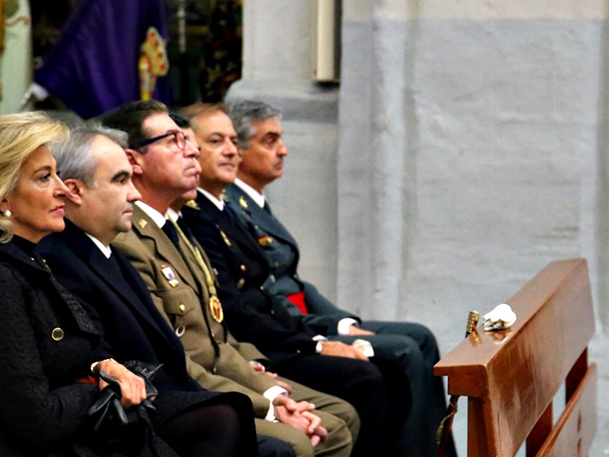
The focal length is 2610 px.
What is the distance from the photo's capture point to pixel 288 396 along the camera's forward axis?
7.62 meters

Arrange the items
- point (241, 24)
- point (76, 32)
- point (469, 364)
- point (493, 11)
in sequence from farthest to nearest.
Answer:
point (241, 24)
point (76, 32)
point (493, 11)
point (469, 364)

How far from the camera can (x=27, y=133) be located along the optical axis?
5.85 metres

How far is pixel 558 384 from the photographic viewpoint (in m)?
7.42

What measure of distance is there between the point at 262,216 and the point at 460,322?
6.65 ft

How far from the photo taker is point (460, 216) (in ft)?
36.5

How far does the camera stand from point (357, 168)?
37.7 feet

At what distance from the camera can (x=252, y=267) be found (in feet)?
28.3

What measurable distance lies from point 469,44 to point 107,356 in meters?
5.29

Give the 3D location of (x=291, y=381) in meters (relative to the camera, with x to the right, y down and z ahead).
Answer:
(-0.04, 0.47, 8.03)

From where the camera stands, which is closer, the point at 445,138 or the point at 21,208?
the point at 21,208

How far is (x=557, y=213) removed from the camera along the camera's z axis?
10893 millimetres

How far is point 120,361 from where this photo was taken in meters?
6.24

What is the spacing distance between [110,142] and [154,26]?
723 cm

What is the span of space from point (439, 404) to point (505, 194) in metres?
2.08

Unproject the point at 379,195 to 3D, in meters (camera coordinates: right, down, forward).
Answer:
(0.32, -0.14, 11.28)

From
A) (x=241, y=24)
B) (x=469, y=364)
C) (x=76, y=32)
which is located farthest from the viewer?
(x=241, y=24)

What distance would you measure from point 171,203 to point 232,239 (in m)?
0.88

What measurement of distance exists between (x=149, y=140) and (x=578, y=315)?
5.79 ft

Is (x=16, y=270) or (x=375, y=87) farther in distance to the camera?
(x=375, y=87)

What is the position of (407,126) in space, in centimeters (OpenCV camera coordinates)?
(44, -44, 1125)

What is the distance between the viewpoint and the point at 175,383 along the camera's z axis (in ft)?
21.5

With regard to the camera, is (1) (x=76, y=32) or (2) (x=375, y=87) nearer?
(2) (x=375, y=87)
